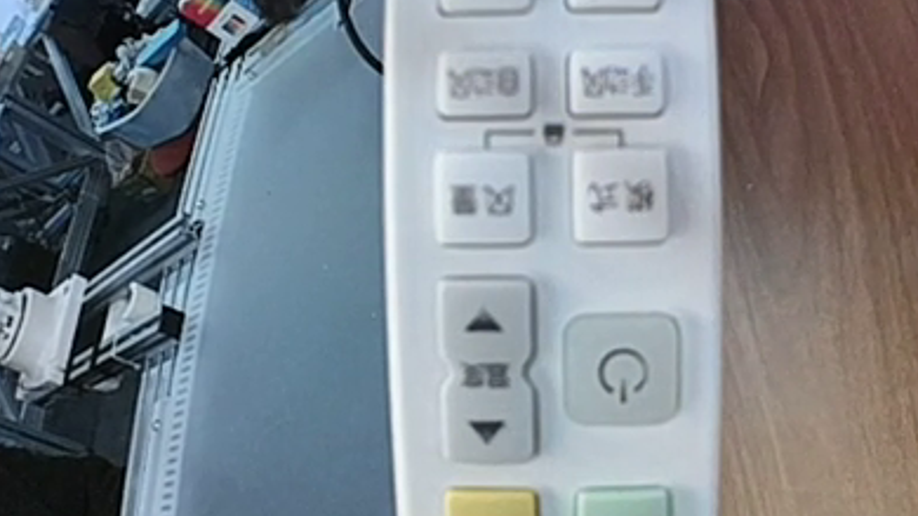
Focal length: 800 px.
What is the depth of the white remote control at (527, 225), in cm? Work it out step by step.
Real span ≈ 3.2 cm
Edge pixels: (386, 227), (718, 223)
Span in pixels = √((718 - 386)² + (227 - 223)²) = 332 px
Depth = focal length · real span / span in pixels = 800 · 3.2 / 332 = 7.7 cm
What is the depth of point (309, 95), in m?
0.75
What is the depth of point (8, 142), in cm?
295.7
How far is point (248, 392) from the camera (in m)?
0.58
